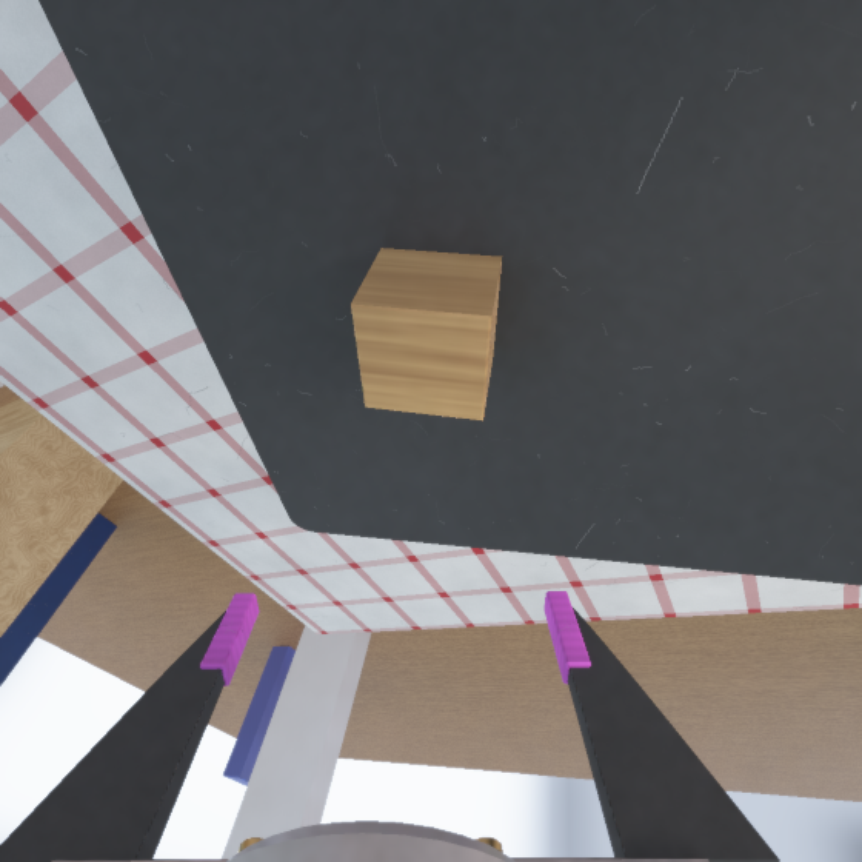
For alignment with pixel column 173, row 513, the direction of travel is left.
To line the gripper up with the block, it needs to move 0.3 inches to the right.
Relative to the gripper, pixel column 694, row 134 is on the right.
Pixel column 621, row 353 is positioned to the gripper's right.
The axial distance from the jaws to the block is 2.1 inches.
